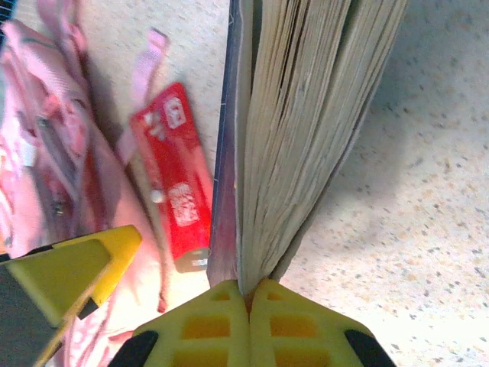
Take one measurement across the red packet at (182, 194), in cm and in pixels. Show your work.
Physical size ≈ 16.2 cm
Opposite edges: (155, 98), (204, 268)
Size in pixels = √((204 − 155)² + (268 − 98)²) = 177 px
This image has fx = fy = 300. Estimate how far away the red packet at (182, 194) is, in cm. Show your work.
Distance = focal length × physical size ÷ size in pixels = 300 × 16.2 ÷ 177 = 27.5 cm
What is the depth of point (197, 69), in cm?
24.5
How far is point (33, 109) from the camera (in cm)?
33.0
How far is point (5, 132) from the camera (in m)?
0.43
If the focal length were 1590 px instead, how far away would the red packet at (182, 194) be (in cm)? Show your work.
Distance = focal length × physical size ÷ size in pixels = 1590 × 16.2 ÷ 177 = 145.5 cm
